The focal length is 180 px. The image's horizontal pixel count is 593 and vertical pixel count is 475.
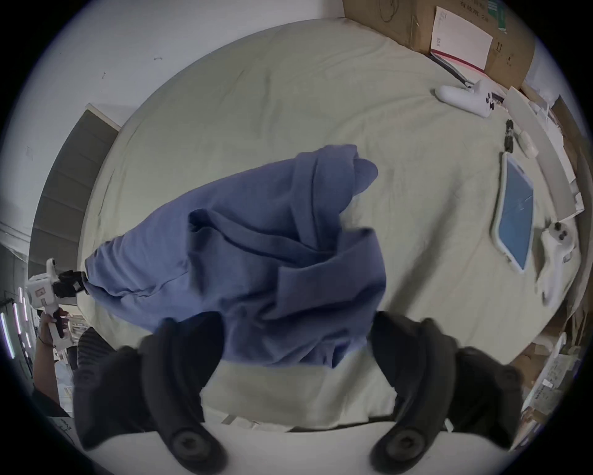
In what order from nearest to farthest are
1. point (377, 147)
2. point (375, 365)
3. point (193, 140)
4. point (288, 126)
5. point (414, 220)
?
point (375, 365)
point (414, 220)
point (377, 147)
point (288, 126)
point (193, 140)

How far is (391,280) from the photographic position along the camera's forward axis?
4.67 inches

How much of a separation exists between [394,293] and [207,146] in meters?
0.27

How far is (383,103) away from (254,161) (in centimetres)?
17.1

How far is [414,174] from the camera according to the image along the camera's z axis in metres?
0.13

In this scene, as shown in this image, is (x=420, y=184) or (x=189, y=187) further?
(x=189, y=187)

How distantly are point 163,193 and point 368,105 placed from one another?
0.976 feet

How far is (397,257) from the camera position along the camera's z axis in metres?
0.12

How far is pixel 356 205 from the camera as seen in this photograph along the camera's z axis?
0.14 m

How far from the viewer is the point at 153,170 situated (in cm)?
23.0

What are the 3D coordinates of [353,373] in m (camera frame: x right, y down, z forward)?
(0.044, 0.106, 0.106)

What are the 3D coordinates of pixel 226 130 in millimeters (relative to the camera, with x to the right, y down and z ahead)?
(-94, -144, 196)

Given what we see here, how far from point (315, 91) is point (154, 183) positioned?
0.28 metres

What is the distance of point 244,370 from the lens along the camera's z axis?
0.13 m

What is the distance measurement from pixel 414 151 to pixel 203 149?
25.7cm

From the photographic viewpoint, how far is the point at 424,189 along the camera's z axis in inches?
4.95

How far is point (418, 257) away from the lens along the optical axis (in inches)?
4.58

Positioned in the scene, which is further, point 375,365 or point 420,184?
point 420,184

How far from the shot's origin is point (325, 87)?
0.18 metres

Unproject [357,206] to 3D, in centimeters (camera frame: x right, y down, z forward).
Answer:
(5.0, -2.5, 13.7)

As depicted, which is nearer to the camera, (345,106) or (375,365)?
(375,365)

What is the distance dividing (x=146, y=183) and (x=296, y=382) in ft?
1.20

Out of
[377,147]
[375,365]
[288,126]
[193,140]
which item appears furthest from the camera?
[193,140]
